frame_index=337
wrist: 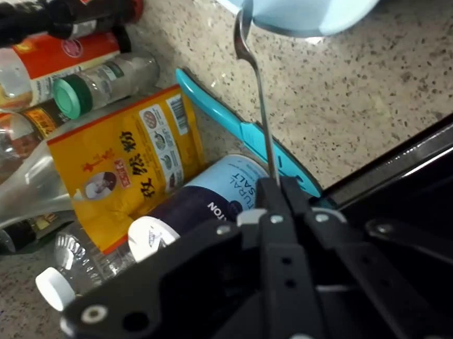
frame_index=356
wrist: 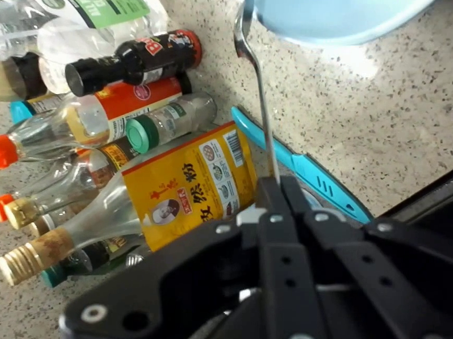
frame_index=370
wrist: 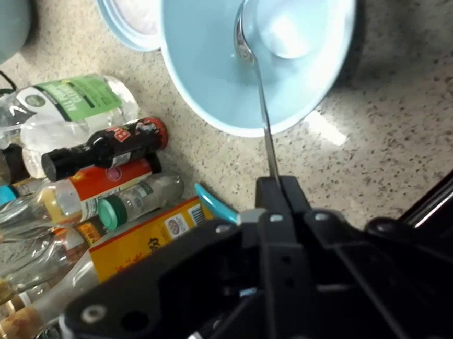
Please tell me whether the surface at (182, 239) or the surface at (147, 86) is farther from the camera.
The surface at (147, 86).
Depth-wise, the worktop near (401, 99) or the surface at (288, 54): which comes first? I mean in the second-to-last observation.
The worktop near (401, 99).
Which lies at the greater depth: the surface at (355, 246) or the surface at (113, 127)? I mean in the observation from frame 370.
The surface at (113, 127).
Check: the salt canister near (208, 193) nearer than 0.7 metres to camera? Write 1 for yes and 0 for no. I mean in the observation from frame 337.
1
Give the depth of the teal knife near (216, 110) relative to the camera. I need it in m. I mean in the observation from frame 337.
Roughly 0.397 metres.
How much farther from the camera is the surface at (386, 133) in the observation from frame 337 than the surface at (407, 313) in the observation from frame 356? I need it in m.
0.240 metres.
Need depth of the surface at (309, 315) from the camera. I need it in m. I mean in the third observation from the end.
Roughly 0.077 metres.
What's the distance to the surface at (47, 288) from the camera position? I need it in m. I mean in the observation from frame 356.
Roughly 0.522 metres.
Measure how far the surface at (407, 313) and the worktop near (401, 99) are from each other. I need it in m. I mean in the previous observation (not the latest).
Roughly 0.288 metres.
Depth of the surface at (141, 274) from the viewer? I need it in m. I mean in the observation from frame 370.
Roughly 0.099 metres.
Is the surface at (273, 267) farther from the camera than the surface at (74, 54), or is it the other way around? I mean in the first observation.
The surface at (74, 54).
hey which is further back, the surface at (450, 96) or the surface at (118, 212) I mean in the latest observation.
The surface at (118, 212).
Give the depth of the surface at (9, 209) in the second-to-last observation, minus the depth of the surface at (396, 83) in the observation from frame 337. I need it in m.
0.101 metres.
